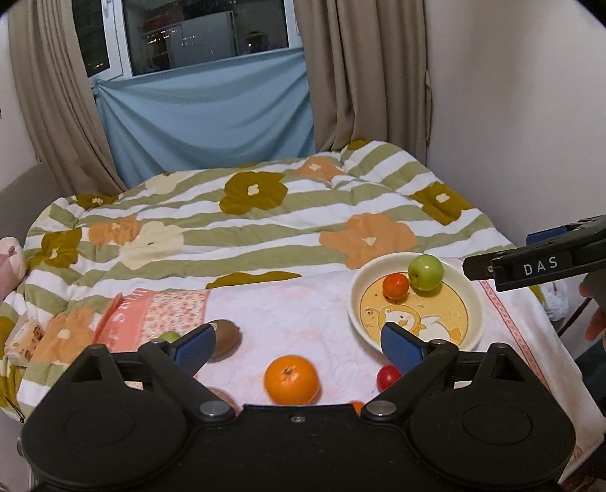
The estimated depth of the spot at pixel (108,156) from the camera is 118.1 cm.
The camera depth at the spot at pixel (196,167) is 143.6 cm.
The photo places the spot at pixel (383,246) at a depth of 76.1 cm.
distance from the spot at pixel (125,232) to the spot at pixel (359,330) is roughly 93.9 cm
Of the spot at pixel (359,330) and the spot at pixel (454,99), the more remote from the camera is the spot at pixel (454,99).
